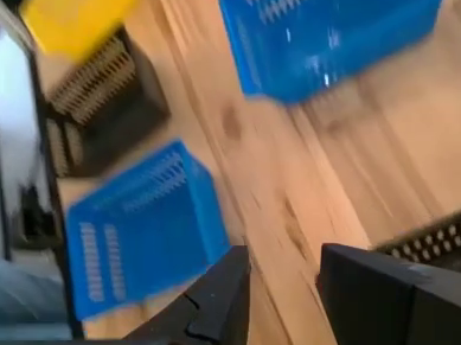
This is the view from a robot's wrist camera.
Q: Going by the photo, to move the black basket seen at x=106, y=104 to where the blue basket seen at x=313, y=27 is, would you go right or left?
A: right
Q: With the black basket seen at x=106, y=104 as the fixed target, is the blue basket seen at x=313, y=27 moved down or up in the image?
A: down
